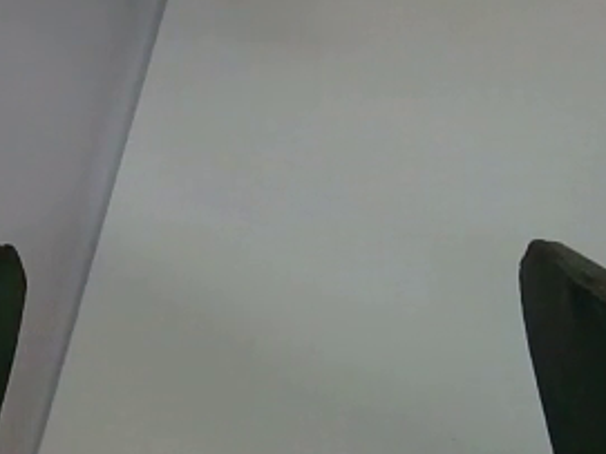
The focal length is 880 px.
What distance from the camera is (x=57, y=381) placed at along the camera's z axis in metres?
0.833

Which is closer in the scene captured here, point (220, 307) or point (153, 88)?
point (220, 307)

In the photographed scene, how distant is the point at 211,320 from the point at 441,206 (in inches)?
8.77

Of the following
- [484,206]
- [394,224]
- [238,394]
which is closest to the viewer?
[484,206]

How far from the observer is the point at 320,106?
25.59 inches

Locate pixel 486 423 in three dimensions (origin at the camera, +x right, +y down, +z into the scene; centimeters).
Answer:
(10.9, 11.6, 53.8)

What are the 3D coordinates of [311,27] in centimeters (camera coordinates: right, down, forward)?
(0.7, -15.4, 66.6)

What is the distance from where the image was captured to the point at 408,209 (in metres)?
0.590

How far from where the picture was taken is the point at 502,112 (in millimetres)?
553

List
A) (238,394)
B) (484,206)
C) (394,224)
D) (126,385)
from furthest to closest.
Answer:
1. (126,385)
2. (238,394)
3. (394,224)
4. (484,206)

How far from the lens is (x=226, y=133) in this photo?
71.3 cm

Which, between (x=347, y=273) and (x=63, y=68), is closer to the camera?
(x=347, y=273)

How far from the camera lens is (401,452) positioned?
57.2 centimetres

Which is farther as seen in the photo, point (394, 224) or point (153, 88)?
point (153, 88)

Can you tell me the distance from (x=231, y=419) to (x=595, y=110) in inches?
13.66

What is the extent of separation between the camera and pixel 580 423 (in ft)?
0.413

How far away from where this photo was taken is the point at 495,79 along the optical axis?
559mm

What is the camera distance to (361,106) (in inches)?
24.66

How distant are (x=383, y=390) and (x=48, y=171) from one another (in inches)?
14.82

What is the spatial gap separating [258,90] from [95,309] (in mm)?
260

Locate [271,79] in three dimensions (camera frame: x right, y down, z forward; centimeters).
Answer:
(-2.5, -11.8, 68.7)

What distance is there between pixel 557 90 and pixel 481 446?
21.8 centimetres

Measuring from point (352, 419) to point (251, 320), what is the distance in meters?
0.115
